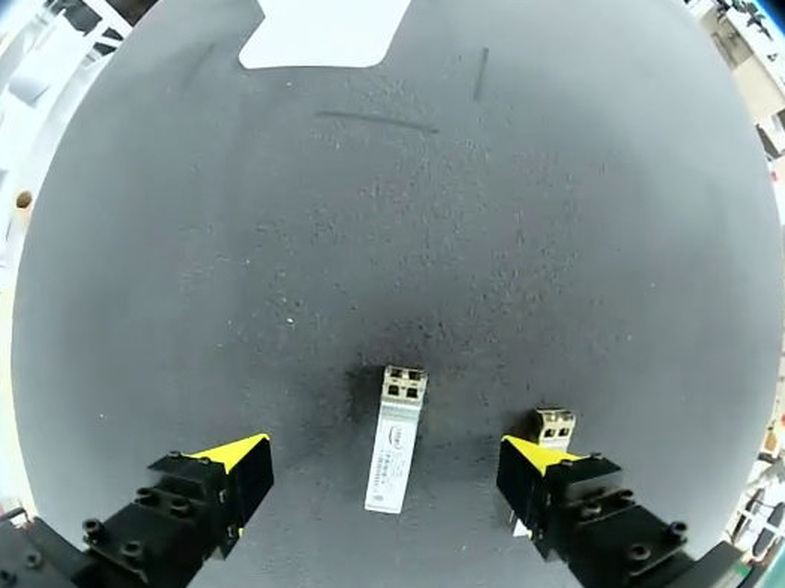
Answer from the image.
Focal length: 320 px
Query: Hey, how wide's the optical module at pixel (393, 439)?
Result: Looks like 1.4 centimetres.
